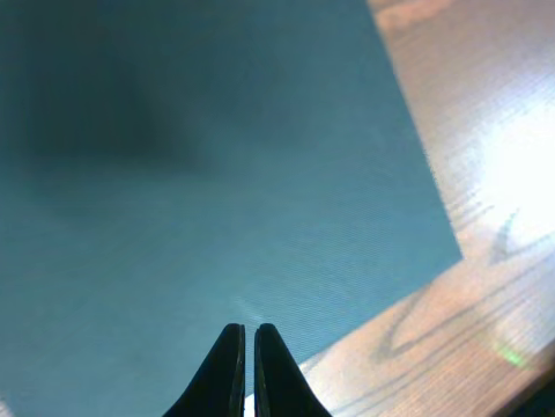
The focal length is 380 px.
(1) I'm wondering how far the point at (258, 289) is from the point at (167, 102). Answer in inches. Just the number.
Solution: 3.5
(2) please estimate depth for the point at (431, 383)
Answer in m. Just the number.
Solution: 0.350
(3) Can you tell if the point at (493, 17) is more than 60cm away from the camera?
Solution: No
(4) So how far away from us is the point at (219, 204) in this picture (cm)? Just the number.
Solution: 16.1
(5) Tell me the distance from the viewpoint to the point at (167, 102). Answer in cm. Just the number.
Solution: 14.7
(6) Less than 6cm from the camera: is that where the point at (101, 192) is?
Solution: No
